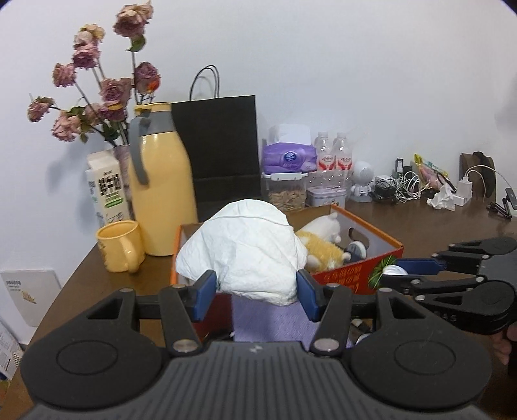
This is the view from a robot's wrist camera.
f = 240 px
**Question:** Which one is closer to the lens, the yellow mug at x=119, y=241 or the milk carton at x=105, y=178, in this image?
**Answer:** That would be the yellow mug.

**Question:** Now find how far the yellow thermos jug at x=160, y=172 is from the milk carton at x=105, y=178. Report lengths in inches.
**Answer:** approx 6.9 inches

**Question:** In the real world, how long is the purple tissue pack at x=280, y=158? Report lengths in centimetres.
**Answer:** I'd say 13.6 centimetres.

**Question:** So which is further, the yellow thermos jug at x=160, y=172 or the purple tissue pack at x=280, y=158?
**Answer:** The purple tissue pack lies farther out.

